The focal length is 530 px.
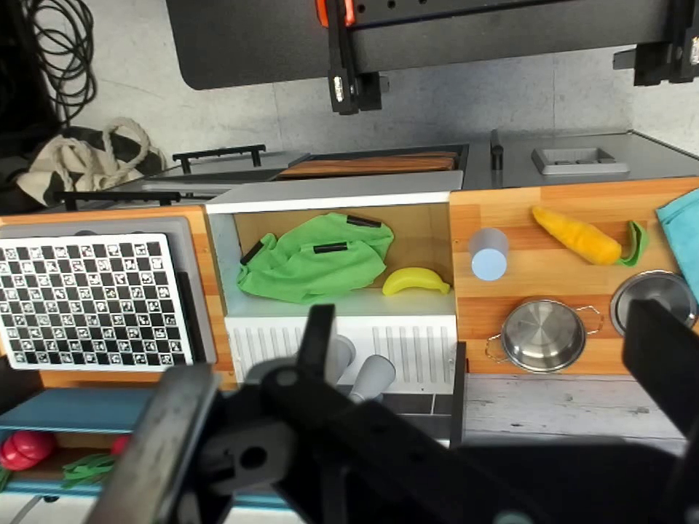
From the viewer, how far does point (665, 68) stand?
1.264 feet

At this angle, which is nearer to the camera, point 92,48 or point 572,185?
point 572,185

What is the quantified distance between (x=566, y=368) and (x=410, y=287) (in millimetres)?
244

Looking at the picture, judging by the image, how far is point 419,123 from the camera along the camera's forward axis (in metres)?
1.178

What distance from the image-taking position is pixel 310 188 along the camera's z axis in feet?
2.574

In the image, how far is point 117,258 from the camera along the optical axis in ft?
2.458

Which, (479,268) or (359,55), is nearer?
(359,55)

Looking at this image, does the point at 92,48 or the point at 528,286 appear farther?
the point at 92,48

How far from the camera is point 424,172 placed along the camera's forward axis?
2.639 feet

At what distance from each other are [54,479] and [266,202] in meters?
0.438

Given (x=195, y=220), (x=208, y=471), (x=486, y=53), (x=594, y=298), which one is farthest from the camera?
(x=195, y=220)

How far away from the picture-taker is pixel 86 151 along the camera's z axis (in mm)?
1371

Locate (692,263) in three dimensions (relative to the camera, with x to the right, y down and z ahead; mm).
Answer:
(385, 1, 572)

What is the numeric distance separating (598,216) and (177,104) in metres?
1.086

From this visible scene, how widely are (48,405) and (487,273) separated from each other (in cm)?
64.8

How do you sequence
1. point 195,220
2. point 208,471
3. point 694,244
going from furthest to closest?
point 195,220 > point 694,244 > point 208,471

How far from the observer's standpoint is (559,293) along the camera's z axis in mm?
640

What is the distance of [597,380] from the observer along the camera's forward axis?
2.139 ft

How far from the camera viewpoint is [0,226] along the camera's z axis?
2.697 feet

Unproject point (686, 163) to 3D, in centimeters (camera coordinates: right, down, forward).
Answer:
(44.0, -12.9, 66.7)

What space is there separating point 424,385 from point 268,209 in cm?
32.7

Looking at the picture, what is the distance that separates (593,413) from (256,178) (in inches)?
26.44

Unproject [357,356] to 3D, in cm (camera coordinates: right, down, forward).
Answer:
(1.1, 13.4, 75.4)
